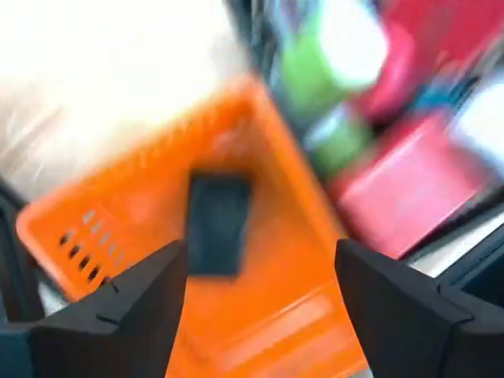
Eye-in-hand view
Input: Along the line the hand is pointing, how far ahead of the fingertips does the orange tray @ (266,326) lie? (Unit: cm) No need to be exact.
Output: Roughly 8 cm.
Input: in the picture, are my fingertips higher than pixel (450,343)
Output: Yep.
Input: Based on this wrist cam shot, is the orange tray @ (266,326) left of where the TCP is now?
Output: Nope
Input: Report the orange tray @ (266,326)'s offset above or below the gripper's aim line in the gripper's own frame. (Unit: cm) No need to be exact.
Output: 10 cm down.
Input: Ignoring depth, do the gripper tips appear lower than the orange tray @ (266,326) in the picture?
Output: Nope.
